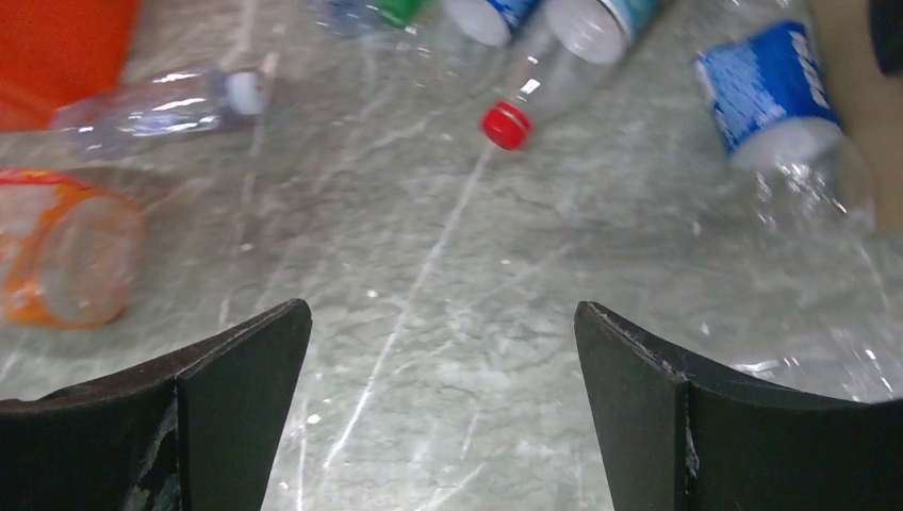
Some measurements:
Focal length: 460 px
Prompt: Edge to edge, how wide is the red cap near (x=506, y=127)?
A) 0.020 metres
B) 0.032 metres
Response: B

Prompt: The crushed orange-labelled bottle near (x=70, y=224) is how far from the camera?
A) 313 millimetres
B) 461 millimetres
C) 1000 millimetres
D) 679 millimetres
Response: A

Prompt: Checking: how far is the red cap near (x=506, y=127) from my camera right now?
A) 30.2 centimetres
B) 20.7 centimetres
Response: A

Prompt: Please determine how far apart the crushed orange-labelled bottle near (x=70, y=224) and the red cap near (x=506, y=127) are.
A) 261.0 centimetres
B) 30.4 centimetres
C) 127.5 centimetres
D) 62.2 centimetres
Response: B

